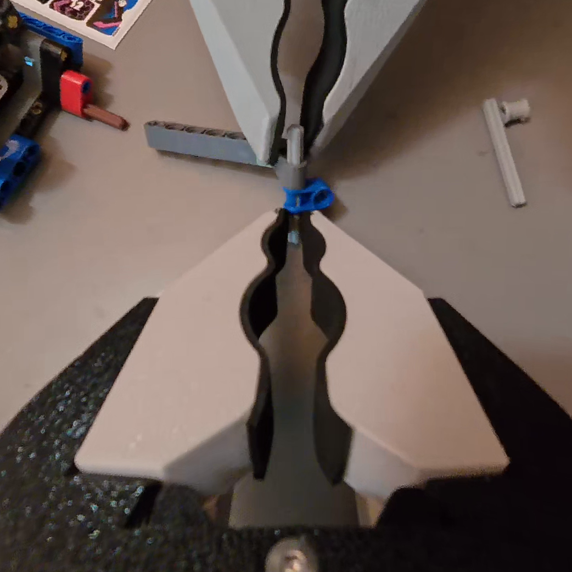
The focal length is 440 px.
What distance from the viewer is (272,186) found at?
0.157 m

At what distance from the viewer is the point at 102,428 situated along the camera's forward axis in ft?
0.235

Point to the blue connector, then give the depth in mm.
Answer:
(307, 195), 140 mm

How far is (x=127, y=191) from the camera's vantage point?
163mm

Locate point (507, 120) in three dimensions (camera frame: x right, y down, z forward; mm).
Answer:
(76, -58, 147)

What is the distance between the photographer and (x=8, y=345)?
0.157m

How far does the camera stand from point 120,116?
0.541ft

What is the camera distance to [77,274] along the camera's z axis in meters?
0.159

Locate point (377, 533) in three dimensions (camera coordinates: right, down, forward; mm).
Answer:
(11, 29, 55)

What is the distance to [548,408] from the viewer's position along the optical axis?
0.073m

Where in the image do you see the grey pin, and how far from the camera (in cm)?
(293, 155), 13.0 cm

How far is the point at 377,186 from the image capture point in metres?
0.152
